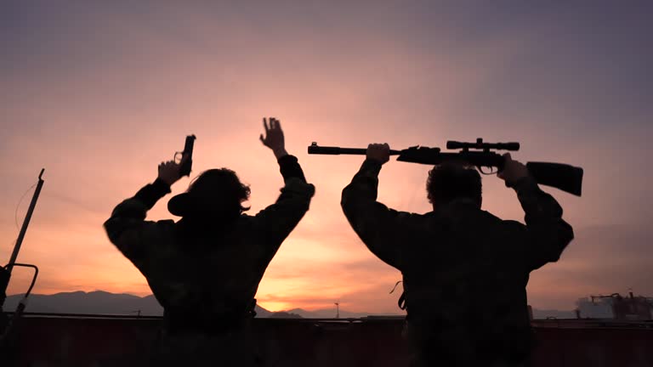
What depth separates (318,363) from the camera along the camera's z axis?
4305mm

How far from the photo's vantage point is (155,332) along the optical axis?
414cm

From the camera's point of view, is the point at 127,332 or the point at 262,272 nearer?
the point at 262,272

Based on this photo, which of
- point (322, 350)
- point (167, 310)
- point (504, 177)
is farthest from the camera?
point (322, 350)

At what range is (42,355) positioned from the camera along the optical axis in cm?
397

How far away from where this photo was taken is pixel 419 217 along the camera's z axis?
284 cm

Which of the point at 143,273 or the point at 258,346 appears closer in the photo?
the point at 143,273

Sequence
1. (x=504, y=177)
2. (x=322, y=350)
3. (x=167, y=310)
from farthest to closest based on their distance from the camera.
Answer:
1. (x=322, y=350)
2. (x=504, y=177)
3. (x=167, y=310)

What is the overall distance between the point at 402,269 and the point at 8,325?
403 centimetres

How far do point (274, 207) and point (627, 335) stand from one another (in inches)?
199

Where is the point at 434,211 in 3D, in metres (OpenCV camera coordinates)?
(0.80, 0.21, 2.96)

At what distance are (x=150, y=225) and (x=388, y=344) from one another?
113 inches

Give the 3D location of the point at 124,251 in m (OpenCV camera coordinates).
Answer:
(-1.47, 0.49, 2.88)

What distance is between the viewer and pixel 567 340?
4.83 m

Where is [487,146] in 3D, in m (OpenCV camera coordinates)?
(1.64, -0.38, 4.04)

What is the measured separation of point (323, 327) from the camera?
4398mm

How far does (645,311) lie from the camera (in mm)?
52156

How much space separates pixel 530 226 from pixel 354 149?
73.5 inches

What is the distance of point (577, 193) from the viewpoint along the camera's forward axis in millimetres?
3814

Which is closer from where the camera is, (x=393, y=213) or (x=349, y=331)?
(x=393, y=213)

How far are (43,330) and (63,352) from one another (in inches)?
12.4

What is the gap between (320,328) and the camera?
4.40 meters

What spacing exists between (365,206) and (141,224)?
168 cm
